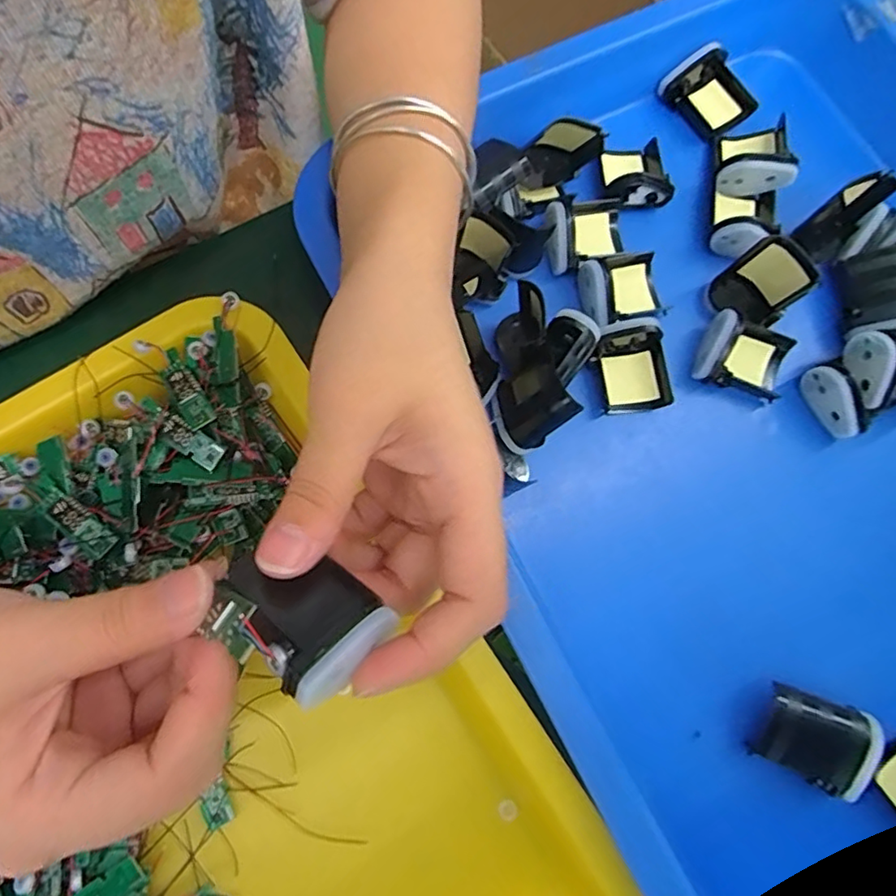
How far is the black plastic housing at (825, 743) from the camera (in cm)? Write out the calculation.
Opposite edges: (761, 716), (878, 768)
True size ≈ 5.4 cm
Apparent size = √((878 - 761)² + (768 - 716)²) = 128 px
Focal length ≈ 580 px
Distance from the camera = focal length × true size / apparent size = 580 × 5.4 / 128 = 24.5 cm
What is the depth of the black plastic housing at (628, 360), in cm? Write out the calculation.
Opposite edges: (623, 322), (639, 412)
True size ≈ 4.5 cm
Apparent size = √((639 - 623)² + (412 - 322)²) = 91 px
Distance from the camera = focal length × true size / apparent size = 580 × 4.5 / 91 = 28.7 cm
